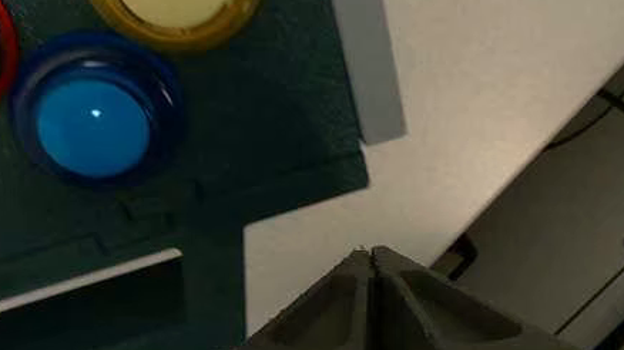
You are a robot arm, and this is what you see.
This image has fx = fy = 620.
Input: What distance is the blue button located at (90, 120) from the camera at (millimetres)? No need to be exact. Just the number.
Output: 115
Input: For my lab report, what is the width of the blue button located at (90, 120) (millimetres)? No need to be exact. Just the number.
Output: 21
